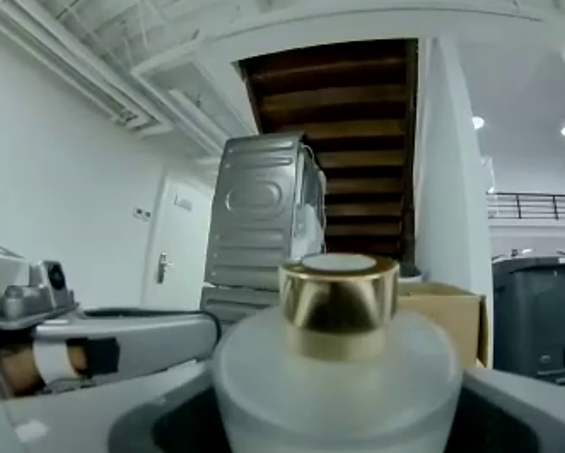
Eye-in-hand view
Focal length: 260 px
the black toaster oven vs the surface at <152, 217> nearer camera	Not visible
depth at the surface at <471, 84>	352 centimeters
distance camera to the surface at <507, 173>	493 centimeters
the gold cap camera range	7 centimeters
